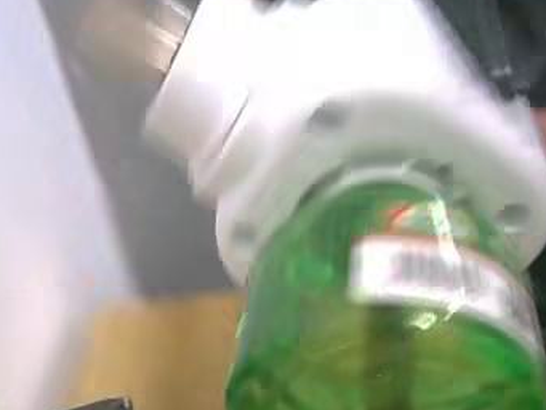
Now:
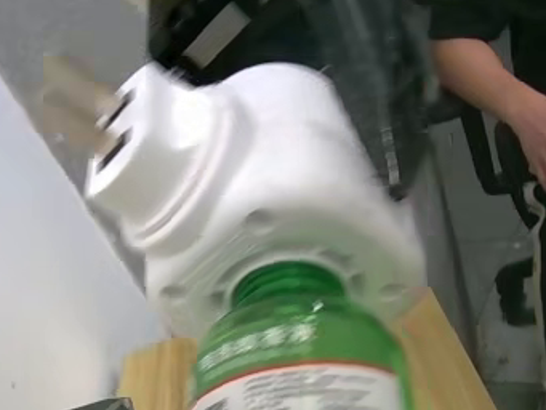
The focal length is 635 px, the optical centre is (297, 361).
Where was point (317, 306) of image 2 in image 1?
moved
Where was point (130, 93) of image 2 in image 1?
moved
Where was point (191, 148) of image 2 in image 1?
moved
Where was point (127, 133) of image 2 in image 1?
moved
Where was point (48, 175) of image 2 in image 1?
[41, 100]
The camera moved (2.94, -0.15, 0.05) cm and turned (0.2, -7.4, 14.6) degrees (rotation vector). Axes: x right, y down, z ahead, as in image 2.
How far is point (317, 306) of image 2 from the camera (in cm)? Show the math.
Same point in image 1: it moved, so can't triangulate
Depth by eye ≈ 10.6 cm
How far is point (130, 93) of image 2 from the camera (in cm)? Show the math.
Same point in image 1: it moved, so can't triangulate
Depth by eye ≈ 11.3 cm
